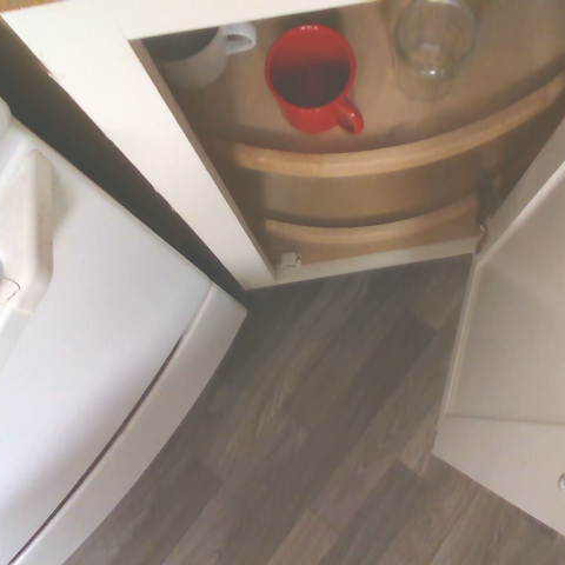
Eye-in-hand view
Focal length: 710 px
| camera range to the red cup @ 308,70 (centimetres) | 75.1 |
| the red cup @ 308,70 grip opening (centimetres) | 8.4 |
